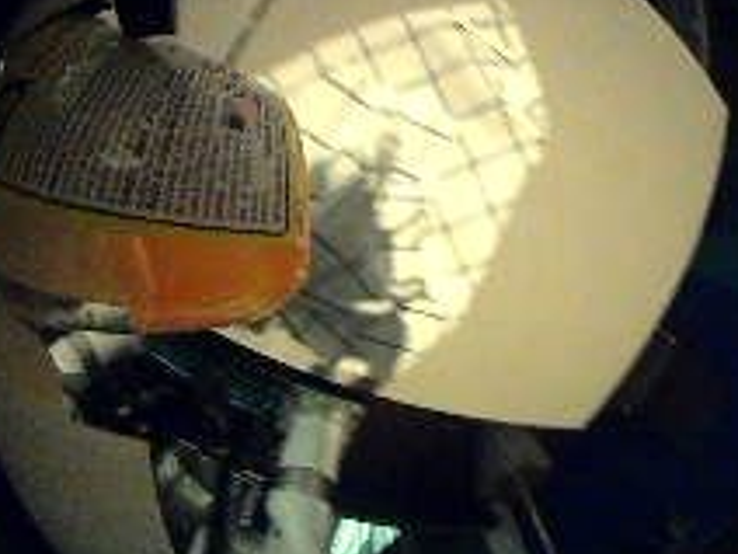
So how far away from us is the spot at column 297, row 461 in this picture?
0.364 m
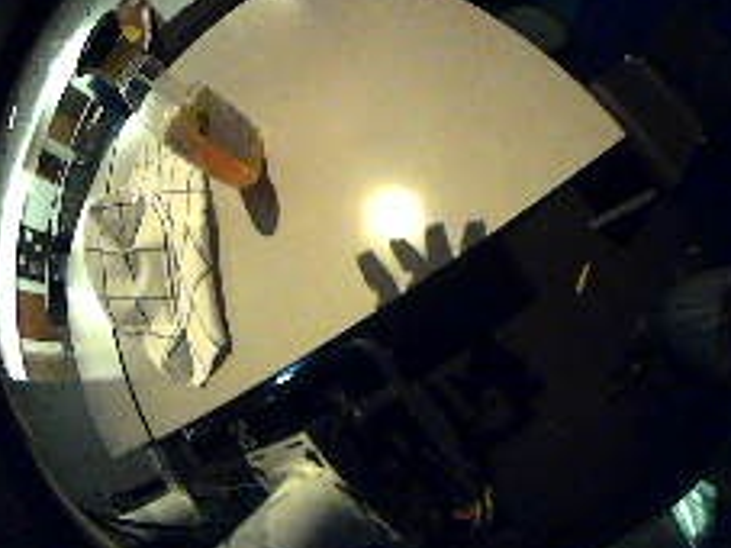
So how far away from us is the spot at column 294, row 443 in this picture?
0.260 m
